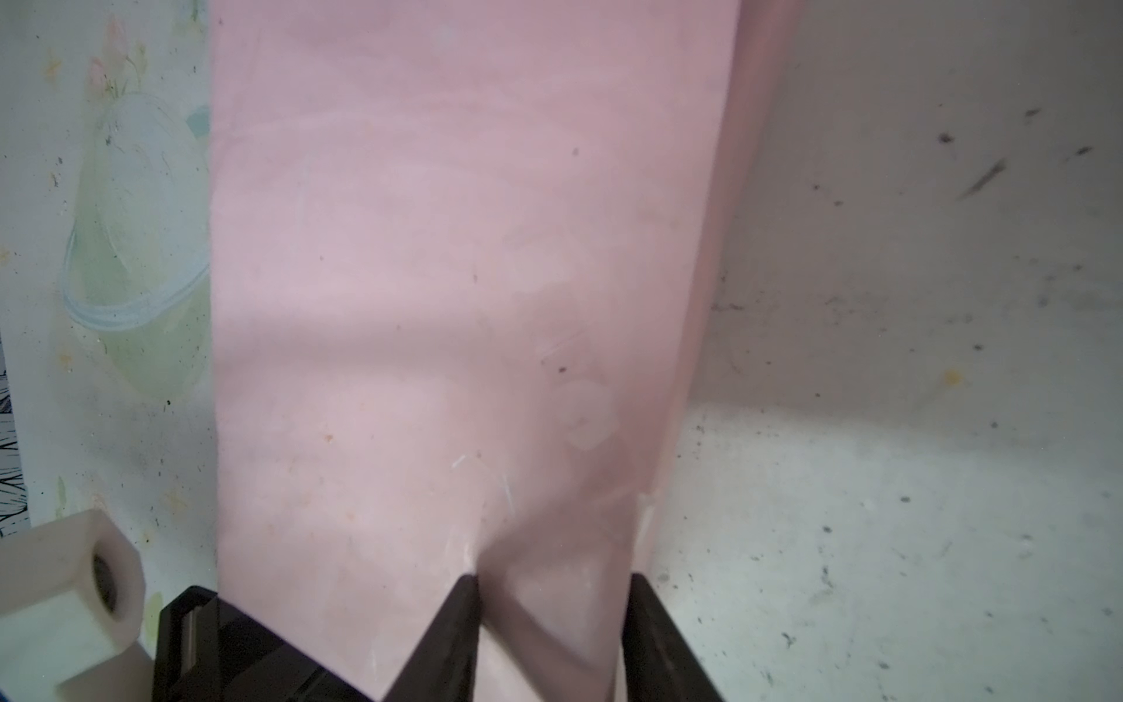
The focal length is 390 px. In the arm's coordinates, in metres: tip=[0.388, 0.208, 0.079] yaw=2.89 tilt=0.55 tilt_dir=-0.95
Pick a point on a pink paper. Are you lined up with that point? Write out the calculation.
Pink paper: at (477, 169)
Going straight down, the gripper lands at: (546, 597)
Error right in the image ≈ -0.009 m
Error up in the image ≈ 0.088 m
Image right, in the arm's axes = (cos(yaw), sin(yaw)) = (cos(2.89), sin(2.89)) = (-0.969, 0.249)
Image up, in the arm's axes = (-sin(yaw), cos(yaw)) = (-0.249, -0.969)
Move = error right * image right + error up * image up = -0.009 * (-0.969, 0.249) + 0.088 * (-0.249, -0.969) = (-0.013, -0.088) m
Goal = tip + move = (0.388, 0.208) + (-0.013, -0.088) = (0.375, 0.120) m
Length of the move = sqrt((-0.013)^2 + (-0.088)^2) = 0.089 m
Lined up (within 0.02 m)? 0.089 >= 0.02, so no
